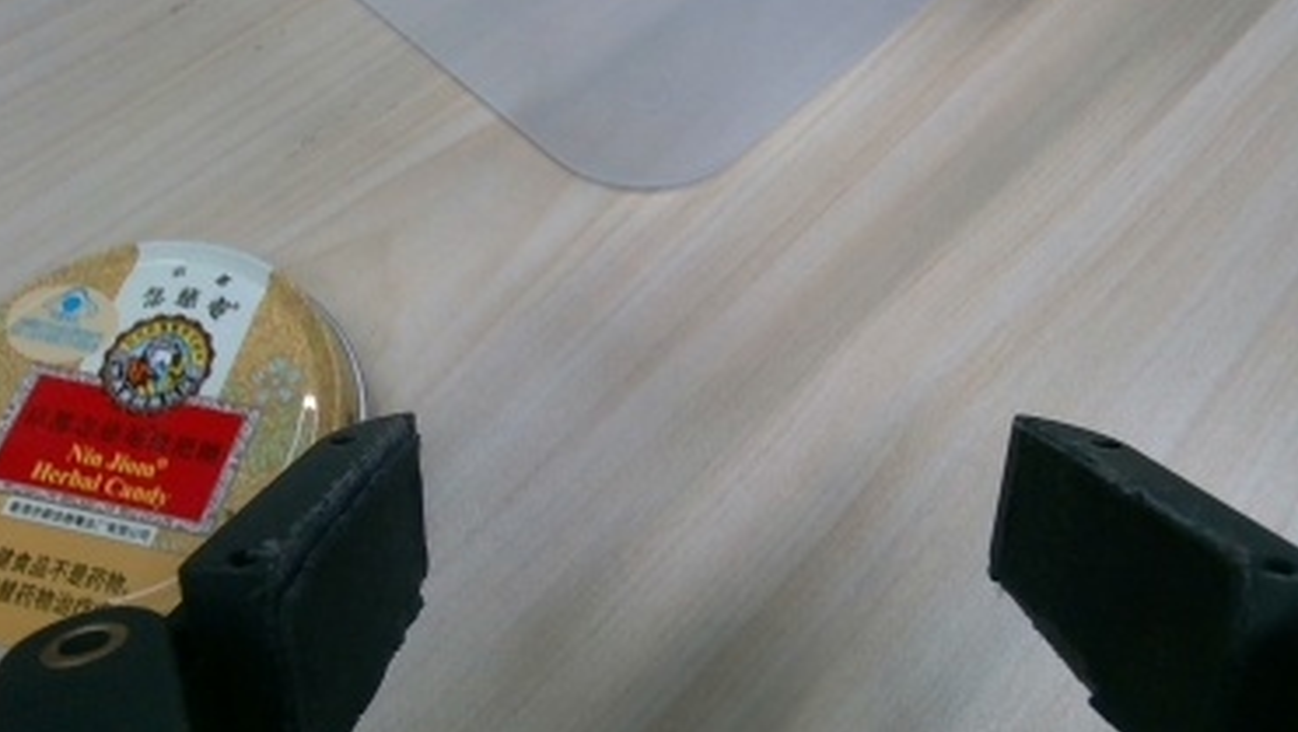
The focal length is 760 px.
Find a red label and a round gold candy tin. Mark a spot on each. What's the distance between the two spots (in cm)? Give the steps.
Red label: pixel (89, 453), depth ≈ 11.8 cm
Round gold candy tin: pixel (134, 390), depth ≈ 12.2 cm
Offset across the image ≈ 1.1 cm
Depth offset = 12.2 − 11.8 = 0.4 cm
Straight-line distance = √(offset across the image² + depth offset²) = √(1.1² + 0.4²) = 1.2 cm
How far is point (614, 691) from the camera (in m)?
0.128
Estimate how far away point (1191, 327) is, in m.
0.155
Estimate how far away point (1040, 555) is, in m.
0.086
